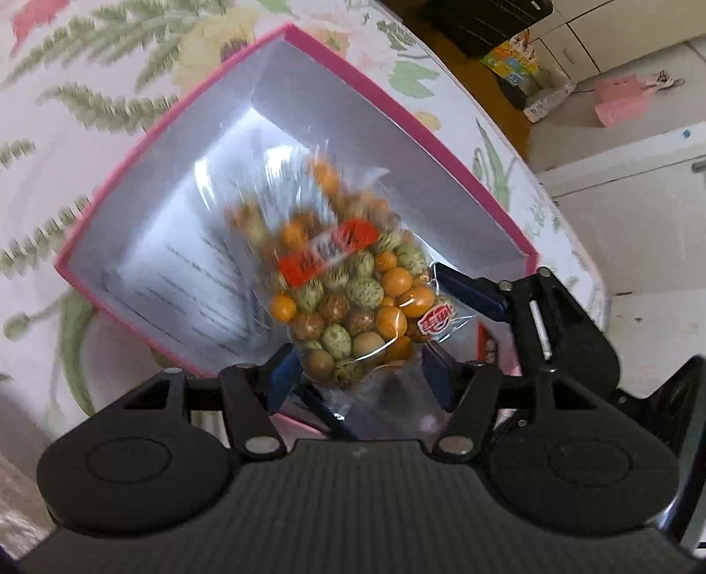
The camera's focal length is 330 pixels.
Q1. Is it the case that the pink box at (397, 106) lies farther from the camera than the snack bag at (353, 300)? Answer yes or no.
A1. Yes

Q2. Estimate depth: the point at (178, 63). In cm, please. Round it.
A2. 22

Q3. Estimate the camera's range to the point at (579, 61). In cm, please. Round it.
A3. 113

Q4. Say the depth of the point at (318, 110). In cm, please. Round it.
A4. 23

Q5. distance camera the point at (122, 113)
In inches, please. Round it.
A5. 8

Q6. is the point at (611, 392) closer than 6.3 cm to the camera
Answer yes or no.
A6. No

